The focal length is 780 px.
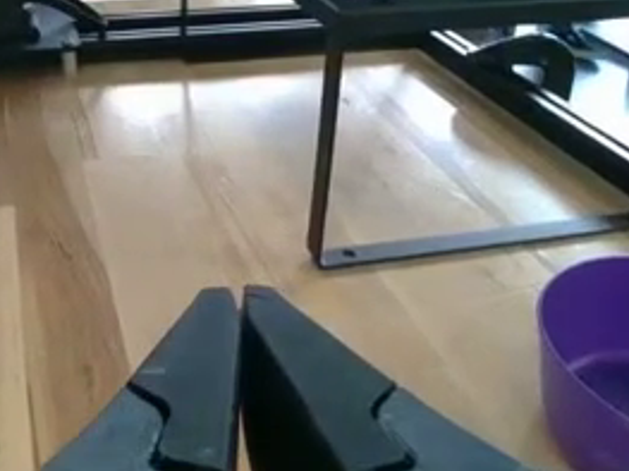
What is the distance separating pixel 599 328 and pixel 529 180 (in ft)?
0.557

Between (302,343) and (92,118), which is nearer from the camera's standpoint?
(302,343)

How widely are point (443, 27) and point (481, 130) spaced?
227 mm

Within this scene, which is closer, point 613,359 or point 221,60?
point 613,359

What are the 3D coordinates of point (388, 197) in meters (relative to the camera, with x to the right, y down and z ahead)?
(0.041, -0.023, 0.477)

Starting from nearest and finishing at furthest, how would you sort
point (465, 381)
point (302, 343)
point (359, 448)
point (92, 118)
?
1. point (359, 448)
2. point (302, 343)
3. point (465, 381)
4. point (92, 118)

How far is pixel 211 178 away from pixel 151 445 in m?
0.420

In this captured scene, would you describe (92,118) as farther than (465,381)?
Yes

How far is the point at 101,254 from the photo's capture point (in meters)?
0.397

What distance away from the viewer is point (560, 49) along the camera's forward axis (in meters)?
0.636

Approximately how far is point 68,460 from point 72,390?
0.269 meters

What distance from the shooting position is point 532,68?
2.117 feet

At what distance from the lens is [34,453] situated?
11.21 inches

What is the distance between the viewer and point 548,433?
0.329m

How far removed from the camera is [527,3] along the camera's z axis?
36.5 cm

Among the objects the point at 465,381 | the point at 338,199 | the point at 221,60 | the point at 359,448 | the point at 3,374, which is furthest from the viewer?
the point at 221,60

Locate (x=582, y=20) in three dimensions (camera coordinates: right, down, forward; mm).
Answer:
(120, -100, 379)

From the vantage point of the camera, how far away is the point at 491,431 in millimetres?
327

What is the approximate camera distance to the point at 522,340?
377mm

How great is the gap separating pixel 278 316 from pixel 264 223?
0.345m

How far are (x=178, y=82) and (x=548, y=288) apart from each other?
363mm

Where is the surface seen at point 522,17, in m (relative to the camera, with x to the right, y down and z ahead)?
(0.091, -0.098, 0.367)

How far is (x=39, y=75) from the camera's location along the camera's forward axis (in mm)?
589
